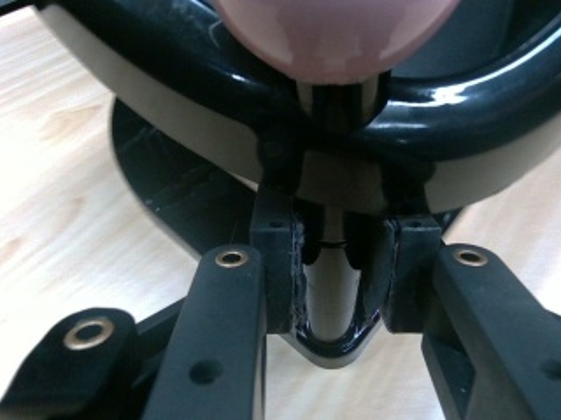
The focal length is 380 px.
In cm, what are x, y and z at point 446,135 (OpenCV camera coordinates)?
(2.9, -1.3, 6.6)

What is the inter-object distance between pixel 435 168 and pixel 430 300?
0.028m

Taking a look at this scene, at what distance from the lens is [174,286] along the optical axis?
0.164 metres

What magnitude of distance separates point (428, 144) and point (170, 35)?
0.158 ft

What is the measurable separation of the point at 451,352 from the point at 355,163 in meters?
0.041

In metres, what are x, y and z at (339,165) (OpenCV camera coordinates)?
(0.011, -0.008, 0.069)

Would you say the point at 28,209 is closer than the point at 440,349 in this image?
No

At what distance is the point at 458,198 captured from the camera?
0.078 metres

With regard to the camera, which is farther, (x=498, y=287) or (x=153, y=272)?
(x=153, y=272)

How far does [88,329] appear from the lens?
0.207ft

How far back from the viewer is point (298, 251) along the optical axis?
0.280 feet

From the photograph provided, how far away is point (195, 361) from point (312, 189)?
0.039 metres

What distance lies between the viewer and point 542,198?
0.170 meters

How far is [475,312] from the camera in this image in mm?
59

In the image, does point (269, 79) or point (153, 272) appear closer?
point (269, 79)

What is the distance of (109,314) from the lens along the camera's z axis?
6.5 centimetres

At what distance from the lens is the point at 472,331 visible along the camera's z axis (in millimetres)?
59

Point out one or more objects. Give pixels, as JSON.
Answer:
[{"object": "pink knob", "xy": [333, 34]}]
